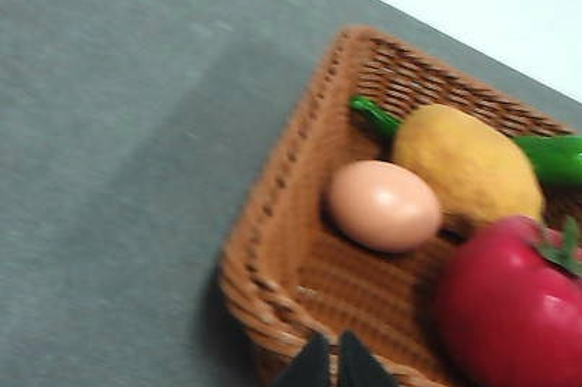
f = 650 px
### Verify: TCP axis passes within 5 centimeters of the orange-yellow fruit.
no

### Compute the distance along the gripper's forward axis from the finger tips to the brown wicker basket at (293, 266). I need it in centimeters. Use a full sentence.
To be level with the brown wicker basket, the gripper must still advance 15.5 centimeters.

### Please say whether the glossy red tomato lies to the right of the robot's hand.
yes

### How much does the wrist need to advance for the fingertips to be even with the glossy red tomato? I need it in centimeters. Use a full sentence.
The along-axis distance from the fingertips to the glossy red tomato works out to 11.5 centimeters.

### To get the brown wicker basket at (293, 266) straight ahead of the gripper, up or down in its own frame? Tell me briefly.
Shift down.

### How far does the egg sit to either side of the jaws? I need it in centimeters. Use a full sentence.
Compared with the fingertips, the egg sits off to the side by 2.3 centimeters right.

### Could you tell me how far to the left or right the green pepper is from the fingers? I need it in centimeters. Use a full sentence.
The horizontal offset in the image from the tool tip to the green pepper is 13.9 centimeters right.

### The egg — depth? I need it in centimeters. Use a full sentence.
The camera sees the egg at a depth of 31.1 centimeters.

